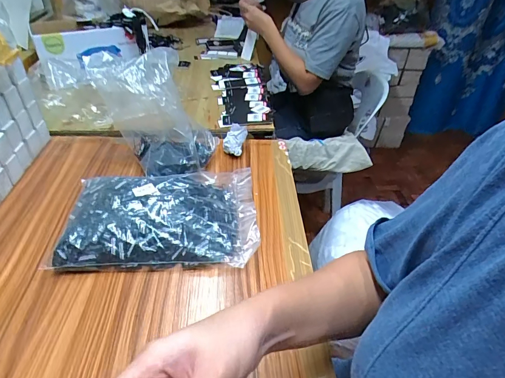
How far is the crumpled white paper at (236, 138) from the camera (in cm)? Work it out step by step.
Edges: (239, 124), (230, 155)
Actual size ~ 6.5 cm
Size in pixels = sqrt((239 - 230)**2 + (155 - 124)**2) = 32 px
Focal length ~ 350 px
Distance = focal length * actual size / size in pixels = 350 * 6.5 / 32 = 71.1 cm
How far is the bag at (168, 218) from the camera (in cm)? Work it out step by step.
Edges: (56, 243), (260, 239)
Actual size ~ 31.1 cm
Size in pixels = sqrt((260 - 56)**2 + (243 - 239)**2) = 204 px
Distance = focal length * actual size / size in pixels = 350 * 31.1 / 204 = 53.4 cm
